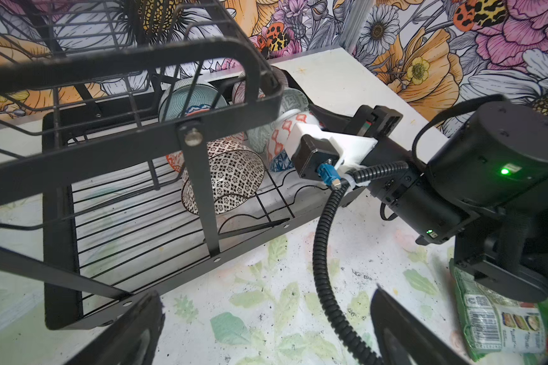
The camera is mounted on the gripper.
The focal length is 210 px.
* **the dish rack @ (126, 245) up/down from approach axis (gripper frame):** 11.7 cm down
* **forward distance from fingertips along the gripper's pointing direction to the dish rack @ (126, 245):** 16.7 cm
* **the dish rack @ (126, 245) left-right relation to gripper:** left
